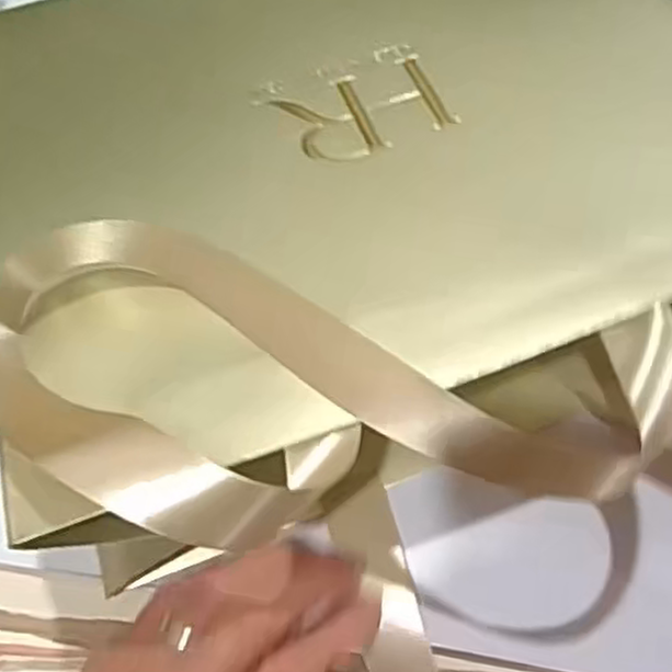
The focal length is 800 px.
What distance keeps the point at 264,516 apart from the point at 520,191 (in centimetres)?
15.6

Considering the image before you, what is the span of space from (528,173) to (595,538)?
0.14 m

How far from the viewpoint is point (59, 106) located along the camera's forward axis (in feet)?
1.17

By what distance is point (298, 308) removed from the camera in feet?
0.89

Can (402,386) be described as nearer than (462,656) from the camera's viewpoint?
Yes

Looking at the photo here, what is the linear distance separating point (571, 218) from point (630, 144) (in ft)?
0.19

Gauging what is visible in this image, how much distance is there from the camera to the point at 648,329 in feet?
0.83

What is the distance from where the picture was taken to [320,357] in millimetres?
263

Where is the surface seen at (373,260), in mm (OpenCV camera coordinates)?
(14, -27, 284)

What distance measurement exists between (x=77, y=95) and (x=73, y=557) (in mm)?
192

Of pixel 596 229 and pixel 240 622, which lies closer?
pixel 240 622

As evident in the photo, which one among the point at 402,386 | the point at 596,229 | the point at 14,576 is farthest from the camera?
the point at 14,576

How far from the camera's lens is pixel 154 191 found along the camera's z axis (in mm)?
310

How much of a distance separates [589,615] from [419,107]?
0.699 ft

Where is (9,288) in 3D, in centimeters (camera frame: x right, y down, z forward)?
(-10.5, -1.5, 27.6)

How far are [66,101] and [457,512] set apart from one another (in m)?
0.24

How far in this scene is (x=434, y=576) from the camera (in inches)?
11.66

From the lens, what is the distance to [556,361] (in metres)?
0.32

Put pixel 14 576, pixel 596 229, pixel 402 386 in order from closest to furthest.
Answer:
pixel 402 386
pixel 596 229
pixel 14 576

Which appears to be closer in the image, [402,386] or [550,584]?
[402,386]

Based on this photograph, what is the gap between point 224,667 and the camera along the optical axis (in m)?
0.24

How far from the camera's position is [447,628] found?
0.28m

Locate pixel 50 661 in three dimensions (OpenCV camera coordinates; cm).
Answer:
(-10.3, 12.0, 30.7)
